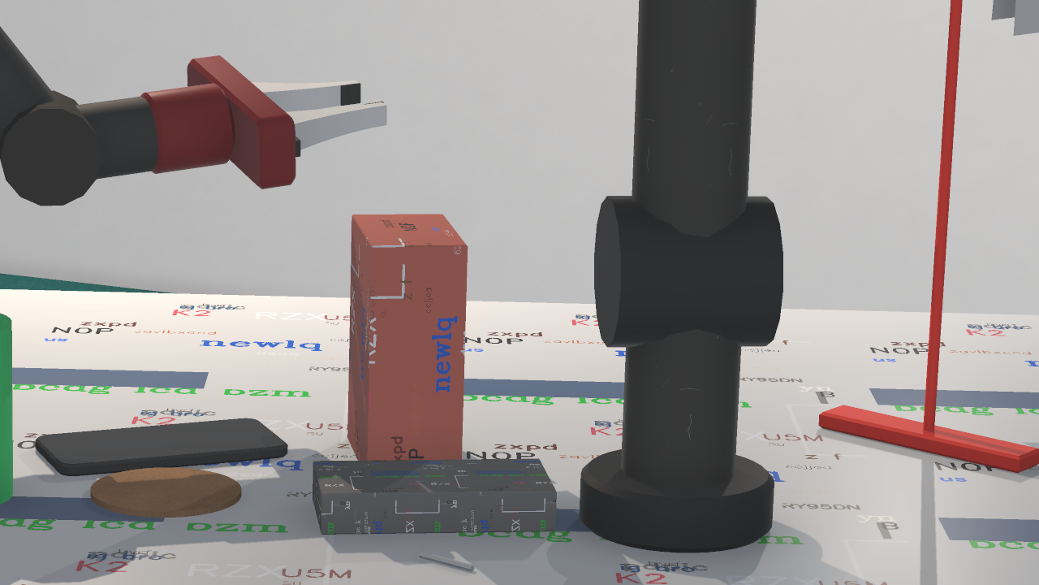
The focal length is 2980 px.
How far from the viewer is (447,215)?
494.0 centimetres

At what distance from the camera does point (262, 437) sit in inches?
78.83

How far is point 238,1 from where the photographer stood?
16.354 feet

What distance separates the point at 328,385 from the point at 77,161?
28.1cm

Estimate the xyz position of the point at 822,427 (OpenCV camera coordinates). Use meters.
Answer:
(0.213, 0.095, 2.099)

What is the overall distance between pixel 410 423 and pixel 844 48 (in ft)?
9.263

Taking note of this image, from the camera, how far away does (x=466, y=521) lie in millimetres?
1838

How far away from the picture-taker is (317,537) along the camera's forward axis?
1.822 m

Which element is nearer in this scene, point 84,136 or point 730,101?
point 730,101

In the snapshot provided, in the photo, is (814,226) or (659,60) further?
(814,226)

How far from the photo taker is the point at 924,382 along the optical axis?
223.3 centimetres

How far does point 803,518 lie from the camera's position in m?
1.890

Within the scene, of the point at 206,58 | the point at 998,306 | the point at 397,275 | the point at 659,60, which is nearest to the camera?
the point at 659,60

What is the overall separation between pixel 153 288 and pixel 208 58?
3.056 metres

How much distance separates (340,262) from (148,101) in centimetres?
298.2

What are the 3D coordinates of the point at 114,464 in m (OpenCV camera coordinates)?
(-0.263, 0.111, 1.938)

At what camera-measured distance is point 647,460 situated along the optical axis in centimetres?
183.1
